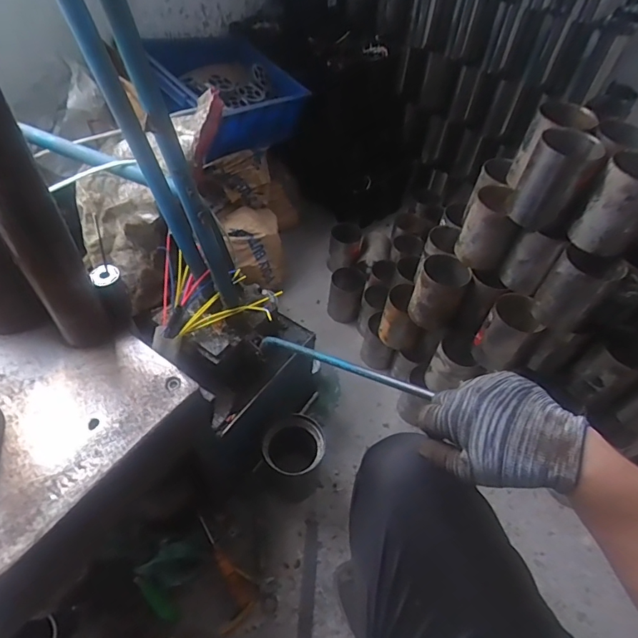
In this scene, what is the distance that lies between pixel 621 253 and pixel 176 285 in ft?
2.296

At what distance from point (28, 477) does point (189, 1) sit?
1.231 meters

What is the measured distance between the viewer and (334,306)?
4.015ft

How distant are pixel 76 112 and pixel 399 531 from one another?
96.9 centimetres

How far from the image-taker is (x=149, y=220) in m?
0.764

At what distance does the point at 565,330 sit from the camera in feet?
2.486

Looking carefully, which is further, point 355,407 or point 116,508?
point 355,407

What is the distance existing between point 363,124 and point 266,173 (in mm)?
355

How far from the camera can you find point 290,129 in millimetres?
1303

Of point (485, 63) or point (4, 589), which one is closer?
point (4, 589)

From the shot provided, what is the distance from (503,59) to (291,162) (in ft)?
2.189

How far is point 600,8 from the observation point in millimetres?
1080

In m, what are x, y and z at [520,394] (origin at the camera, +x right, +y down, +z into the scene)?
(0.180, 0.067, 0.397)

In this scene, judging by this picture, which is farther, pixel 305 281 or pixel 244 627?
pixel 305 281

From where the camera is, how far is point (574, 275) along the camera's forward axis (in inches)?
25.98

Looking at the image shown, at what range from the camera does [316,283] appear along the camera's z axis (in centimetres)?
132.7

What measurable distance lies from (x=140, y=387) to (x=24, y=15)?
832 millimetres

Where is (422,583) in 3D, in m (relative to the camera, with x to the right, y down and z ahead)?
(0.109, 0.279, 0.468)

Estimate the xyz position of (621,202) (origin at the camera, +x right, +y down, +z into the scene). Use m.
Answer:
(0.426, -0.164, 0.626)

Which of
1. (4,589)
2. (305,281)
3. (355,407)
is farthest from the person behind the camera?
(305,281)

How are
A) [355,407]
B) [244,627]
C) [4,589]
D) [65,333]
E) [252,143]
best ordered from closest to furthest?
[65,333]
[4,589]
[244,627]
[355,407]
[252,143]

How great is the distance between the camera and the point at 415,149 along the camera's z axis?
4.845 feet

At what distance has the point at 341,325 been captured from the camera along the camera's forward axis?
4.040ft
